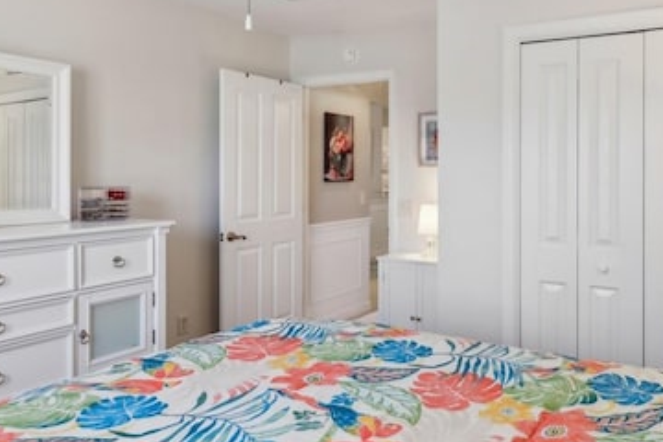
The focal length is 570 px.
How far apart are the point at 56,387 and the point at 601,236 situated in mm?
2403

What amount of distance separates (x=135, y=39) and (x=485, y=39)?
7.08 feet

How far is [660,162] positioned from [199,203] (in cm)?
299

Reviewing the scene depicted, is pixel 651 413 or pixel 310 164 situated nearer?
pixel 651 413

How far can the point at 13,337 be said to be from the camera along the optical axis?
8.98ft

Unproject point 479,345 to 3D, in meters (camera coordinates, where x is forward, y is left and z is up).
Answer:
(1.87, -0.50, -0.42)

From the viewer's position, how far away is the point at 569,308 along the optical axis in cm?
289

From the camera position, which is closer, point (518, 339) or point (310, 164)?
point (518, 339)

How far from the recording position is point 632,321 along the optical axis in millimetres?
2703

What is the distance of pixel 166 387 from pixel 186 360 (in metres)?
0.22

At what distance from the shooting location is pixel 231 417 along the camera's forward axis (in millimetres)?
1399

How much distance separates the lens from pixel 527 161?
117 inches

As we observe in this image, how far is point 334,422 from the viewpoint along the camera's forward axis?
1.33m

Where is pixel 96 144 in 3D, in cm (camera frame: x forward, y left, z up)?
(356, 134, 46)

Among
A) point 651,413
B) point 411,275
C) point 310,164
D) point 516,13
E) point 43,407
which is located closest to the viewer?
point 651,413

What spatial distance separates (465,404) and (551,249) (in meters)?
1.78

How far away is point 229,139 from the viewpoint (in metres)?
4.13

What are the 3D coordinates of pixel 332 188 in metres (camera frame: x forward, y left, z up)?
(5.41, -0.03, 0.31)

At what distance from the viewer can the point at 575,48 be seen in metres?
2.78

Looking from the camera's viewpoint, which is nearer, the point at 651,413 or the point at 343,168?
the point at 651,413

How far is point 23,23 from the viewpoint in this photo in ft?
10.5

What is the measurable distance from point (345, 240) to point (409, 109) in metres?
1.62

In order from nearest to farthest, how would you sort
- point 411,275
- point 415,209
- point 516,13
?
point 516,13 < point 411,275 < point 415,209
